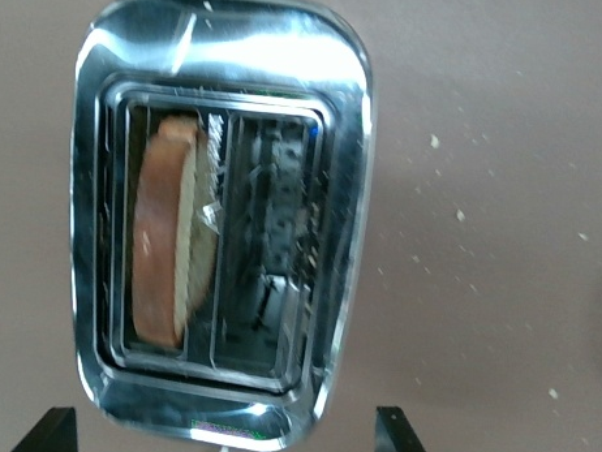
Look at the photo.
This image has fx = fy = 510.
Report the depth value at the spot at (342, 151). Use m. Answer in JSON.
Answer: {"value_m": 0.24}
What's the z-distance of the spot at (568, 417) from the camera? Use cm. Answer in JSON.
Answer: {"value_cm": 47}
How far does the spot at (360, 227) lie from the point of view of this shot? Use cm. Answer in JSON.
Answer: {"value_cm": 26}
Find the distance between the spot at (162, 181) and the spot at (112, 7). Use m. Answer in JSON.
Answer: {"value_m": 0.09}
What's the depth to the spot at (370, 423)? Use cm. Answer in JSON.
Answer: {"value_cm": 49}
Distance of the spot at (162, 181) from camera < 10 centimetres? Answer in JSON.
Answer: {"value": false}
